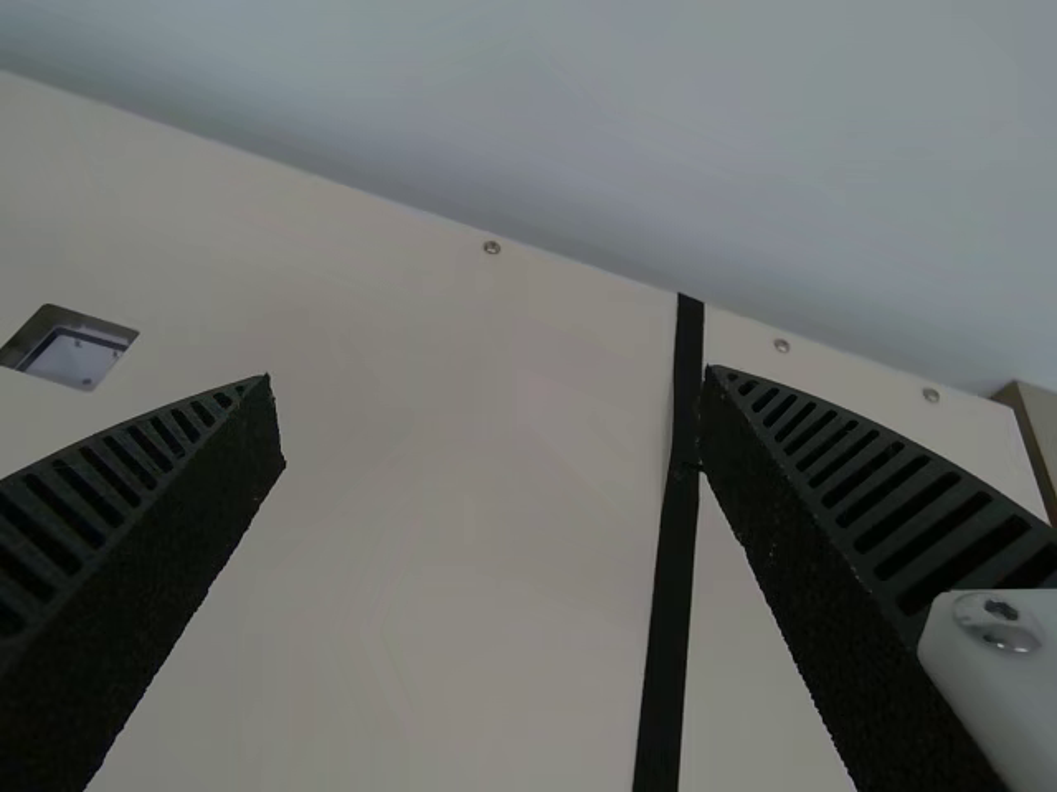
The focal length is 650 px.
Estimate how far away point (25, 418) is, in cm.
36.4
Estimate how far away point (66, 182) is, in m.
0.468
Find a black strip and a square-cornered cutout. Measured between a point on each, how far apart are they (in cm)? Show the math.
Black strip: at (673, 573), depth ≈ 40.1 cm
Square-cornered cutout: at (68, 347), depth ≈ 39.6 cm
Difference in the image plane ≈ 39.8 cm
Depth difference = 40.1 - 39.6 = 0.5 cm
Total distance = sqrt(difference in the image plane^2 + depth difference^2) = sqrt(39.8^2 + 0.5^2) = 39.8 cm
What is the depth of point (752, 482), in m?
0.099
